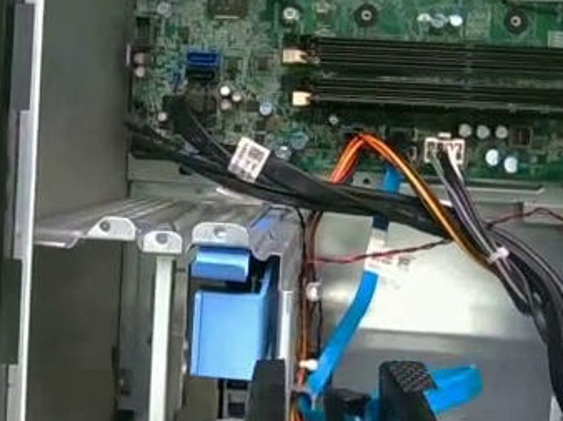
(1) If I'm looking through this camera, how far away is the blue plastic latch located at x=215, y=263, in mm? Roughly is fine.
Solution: 196
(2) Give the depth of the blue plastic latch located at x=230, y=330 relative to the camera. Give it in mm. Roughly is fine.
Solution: 201
